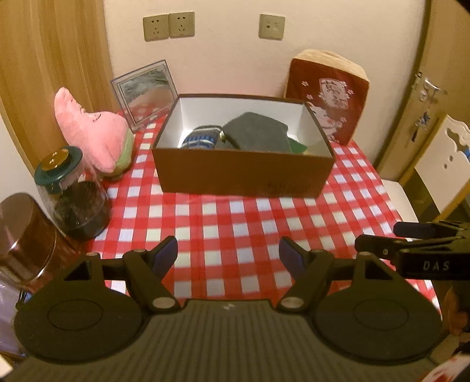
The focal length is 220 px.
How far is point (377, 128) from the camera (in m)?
0.890
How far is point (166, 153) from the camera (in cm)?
37.5
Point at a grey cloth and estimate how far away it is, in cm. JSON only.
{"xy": [252, 132], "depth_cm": 50.7}
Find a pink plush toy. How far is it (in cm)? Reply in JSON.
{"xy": [103, 135], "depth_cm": 39.6}
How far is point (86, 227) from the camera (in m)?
0.334
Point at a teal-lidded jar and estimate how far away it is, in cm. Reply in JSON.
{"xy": [74, 197], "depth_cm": 29.4}
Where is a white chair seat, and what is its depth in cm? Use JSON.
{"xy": [395, 191], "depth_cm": 92.3}
